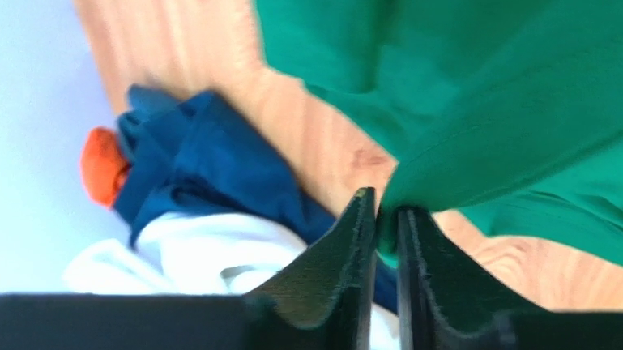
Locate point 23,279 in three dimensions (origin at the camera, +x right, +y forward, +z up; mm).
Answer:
(-231, 475, -84)

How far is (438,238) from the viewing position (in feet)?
0.346

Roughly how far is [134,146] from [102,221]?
0.179m

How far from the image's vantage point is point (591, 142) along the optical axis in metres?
0.146

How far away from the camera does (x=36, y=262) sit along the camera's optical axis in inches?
18.75

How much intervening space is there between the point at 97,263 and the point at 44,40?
159mm

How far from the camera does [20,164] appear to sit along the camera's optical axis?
1.350 feet

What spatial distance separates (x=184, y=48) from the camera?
1.036ft

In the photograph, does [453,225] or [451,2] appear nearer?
[451,2]

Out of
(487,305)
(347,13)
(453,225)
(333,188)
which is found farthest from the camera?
(333,188)

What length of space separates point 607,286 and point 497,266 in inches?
2.10

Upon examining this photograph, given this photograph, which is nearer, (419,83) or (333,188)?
(419,83)

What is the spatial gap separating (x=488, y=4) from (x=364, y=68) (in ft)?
0.157

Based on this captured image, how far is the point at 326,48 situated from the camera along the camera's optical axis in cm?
17.8

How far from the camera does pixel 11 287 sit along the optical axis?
0.467 meters

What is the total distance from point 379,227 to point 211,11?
0.603 feet

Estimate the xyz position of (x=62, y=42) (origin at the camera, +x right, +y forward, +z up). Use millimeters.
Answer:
(-169, 383, 92)

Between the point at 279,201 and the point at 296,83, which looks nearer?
the point at 296,83

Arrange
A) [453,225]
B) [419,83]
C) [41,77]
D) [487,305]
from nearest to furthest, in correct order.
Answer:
[487,305] < [419,83] < [453,225] < [41,77]

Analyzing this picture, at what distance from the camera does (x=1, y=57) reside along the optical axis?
35.6cm

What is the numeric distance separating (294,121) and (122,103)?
7.65 inches

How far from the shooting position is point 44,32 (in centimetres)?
36.9

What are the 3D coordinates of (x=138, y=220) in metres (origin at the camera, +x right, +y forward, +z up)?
(-0.104, 0.344, -0.027)
